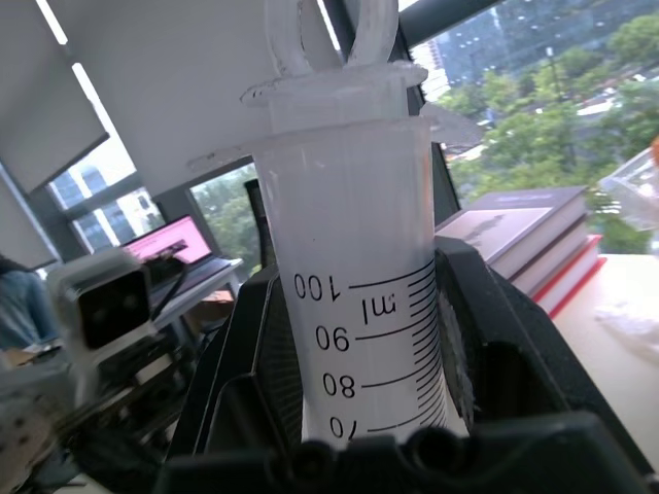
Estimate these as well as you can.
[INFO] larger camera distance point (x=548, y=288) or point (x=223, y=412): point (x=548, y=288)
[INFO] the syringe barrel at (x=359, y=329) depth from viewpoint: 7.8cm
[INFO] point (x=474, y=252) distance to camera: 8.3cm
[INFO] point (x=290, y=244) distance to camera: 7.8cm
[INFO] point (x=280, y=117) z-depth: 7.6cm
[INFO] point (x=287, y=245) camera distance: 7.9cm
